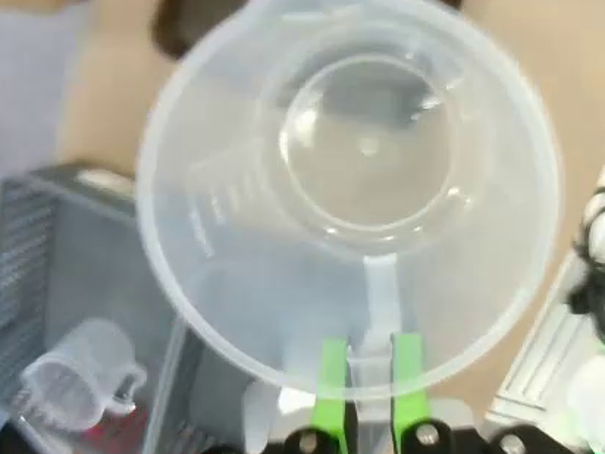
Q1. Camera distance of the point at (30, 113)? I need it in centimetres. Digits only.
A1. 155.0

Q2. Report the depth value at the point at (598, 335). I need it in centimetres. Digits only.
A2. 68.2

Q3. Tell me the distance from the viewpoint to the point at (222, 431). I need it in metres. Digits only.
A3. 0.665

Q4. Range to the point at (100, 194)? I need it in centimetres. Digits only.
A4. 49.9

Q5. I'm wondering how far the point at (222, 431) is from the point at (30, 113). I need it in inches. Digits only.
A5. 52.6

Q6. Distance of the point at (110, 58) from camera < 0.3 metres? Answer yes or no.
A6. no

